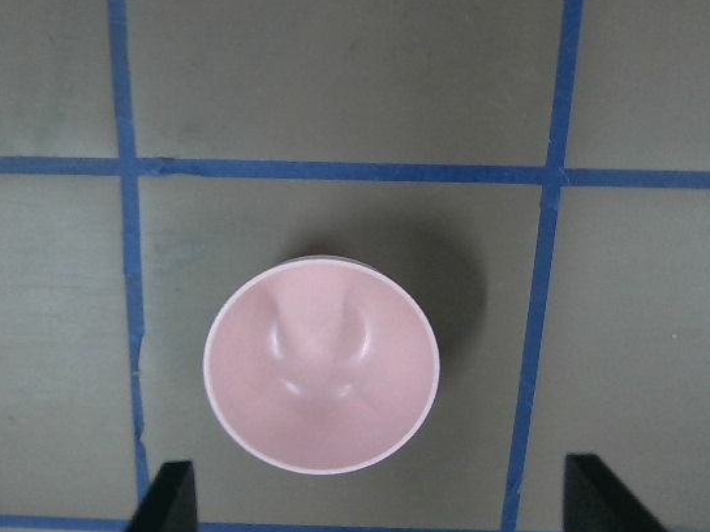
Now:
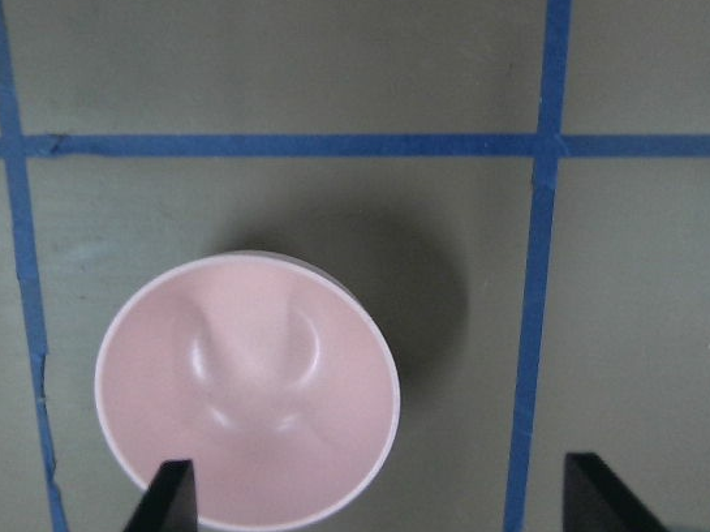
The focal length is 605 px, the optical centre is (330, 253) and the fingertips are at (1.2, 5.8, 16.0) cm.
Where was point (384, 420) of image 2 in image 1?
[425, 389]
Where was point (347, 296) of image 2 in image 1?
[400, 290]
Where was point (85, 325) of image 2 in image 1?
[177, 312]
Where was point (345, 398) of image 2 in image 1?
[390, 372]
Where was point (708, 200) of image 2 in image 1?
[676, 221]
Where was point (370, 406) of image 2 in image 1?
[412, 379]
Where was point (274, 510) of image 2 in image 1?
[333, 458]
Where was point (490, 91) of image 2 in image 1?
[510, 133]
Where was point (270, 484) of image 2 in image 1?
[329, 438]
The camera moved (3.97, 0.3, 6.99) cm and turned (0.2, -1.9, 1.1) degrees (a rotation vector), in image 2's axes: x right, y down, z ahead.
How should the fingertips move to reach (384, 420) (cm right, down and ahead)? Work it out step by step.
Match in image 1: (425, 389)
Lens distortion: small
Corrected for the turn = (425, 389) rotated by (-0.2, 1.9, -1.1) degrees = (448, 390)
Disparity in x = 448 - 384 = 64 px
Pixels from centre = 448 - 330 = 118 px
Depth = (focal length * move right - pixels from centre * move ahead) / disparity = (605 * 3.97 - 118 * 6.99) / 64 = (2401.85 - 824.82) / 64 = 1577.03 / 64 = 24.6 cm
Right of the camera = (x - centre x) * depth / focal length = (384 - 330) * 24.6 / 605 = 2.2 cm
Down from the camera = (y - centre y) * depth / focal length = (420 - 253) * 24.6 / 605 = 6.8 cm
From the fingertips = (right, down, depth) - fingertips = (2.2, 6.8, 24.6) - (1.2, 5.8, 16.0) = (1.0, 1.0, 8.6) cm
Would closing now pinch that exact spot? no
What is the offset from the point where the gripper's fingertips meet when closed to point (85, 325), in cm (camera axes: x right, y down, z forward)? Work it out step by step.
Match in image 1: (177, 312)
Lens distortion: small
Corrected for the turn = (177, 312) rotated by (-0.2, 1.9, -1.1) degrees = (199, 316)
Disparity in x = 199 - 85 = 114 px
Pixels from centre = 199 - 330 = -131 px
Depth = (focal length * move right - pixels from centre * move ahead) / disparity = (605 * 3.97 - (-131) * 6.99) / 114 = (2401.85 - (-915.69)) / 114 = 3317.54 / 114 = 29.1 cm
Right of the camera = (x - centre x) * depth / focal length = (85 - 330) * 29.1 / 605 = -11.8 cm
Down from the camera = (y - centre y) * depth / focal length = (325 - 253) * 29.1 / 605 = 3.5 cm
From the fingertips = (right, down, depth) - fingertips = (-11.8, 3.5, 29.1) - (1.2, 5.8, 16.0) = (-13.0, -2.3, 13.1) cm
Would closing now pinch that exact spot? no
